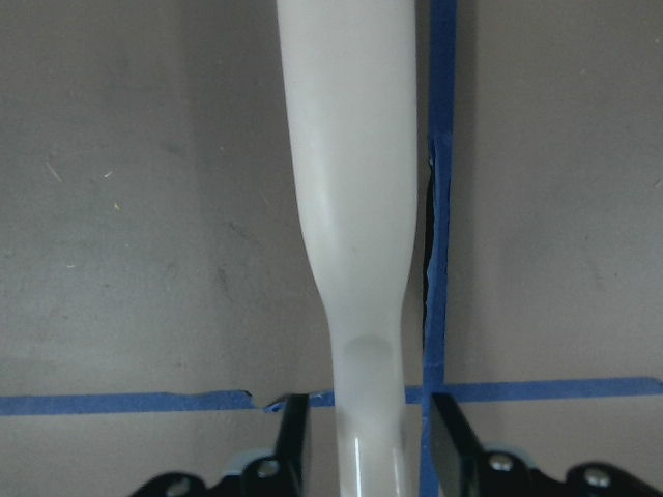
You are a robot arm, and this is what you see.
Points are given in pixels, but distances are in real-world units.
The distance from the point at <459, 233> to the point at <272, 284> is 83 millimeters.
The distance between the lens and the point at <319, 228> is 151 millimeters.
Seen from the camera, of the point at <459, 233> and the point at <467, 455> the further one is the point at <459, 233>.
